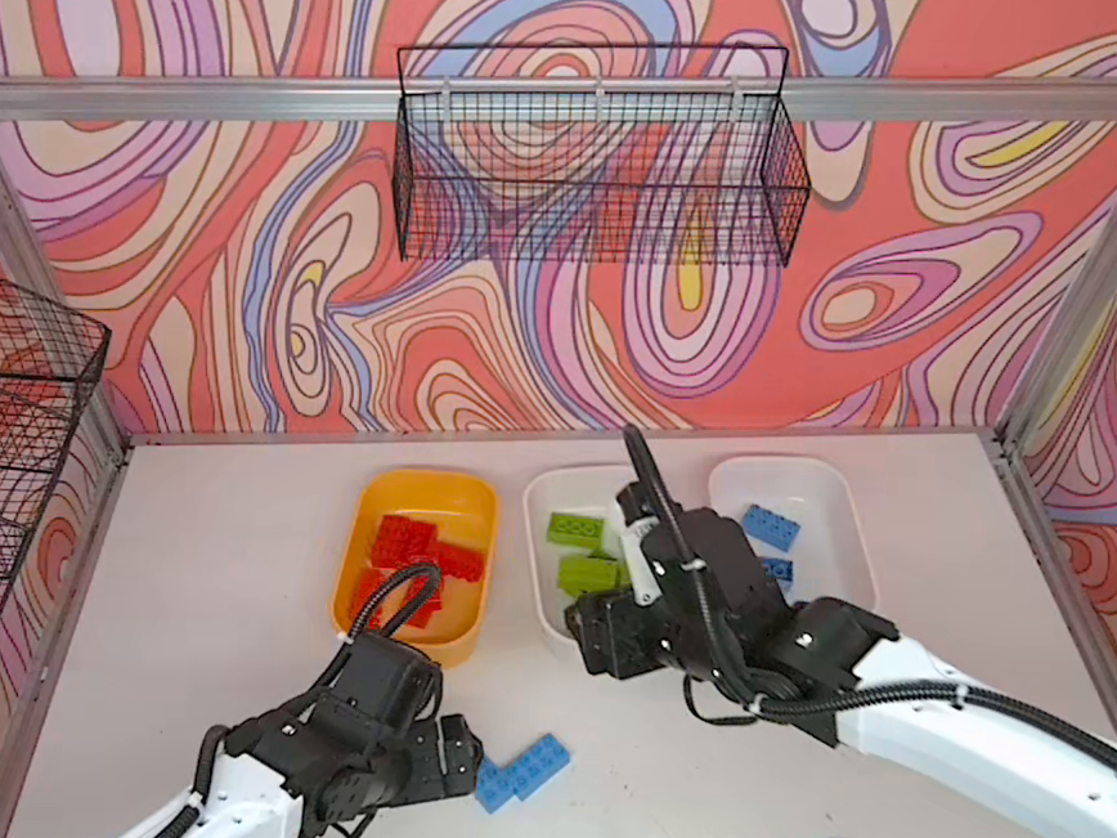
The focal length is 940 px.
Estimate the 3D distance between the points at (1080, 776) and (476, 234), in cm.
82.2
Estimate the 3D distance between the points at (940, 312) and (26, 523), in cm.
102.6
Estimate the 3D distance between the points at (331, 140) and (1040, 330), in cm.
88.2
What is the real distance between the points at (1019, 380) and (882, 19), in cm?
53.8
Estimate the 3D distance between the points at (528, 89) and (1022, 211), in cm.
57.6
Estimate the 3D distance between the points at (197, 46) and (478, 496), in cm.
54.0
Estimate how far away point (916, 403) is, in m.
1.28
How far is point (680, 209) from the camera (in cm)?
105.8
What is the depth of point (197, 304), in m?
1.13
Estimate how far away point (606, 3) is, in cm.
90.1
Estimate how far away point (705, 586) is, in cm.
60.4
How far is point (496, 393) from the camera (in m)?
1.25
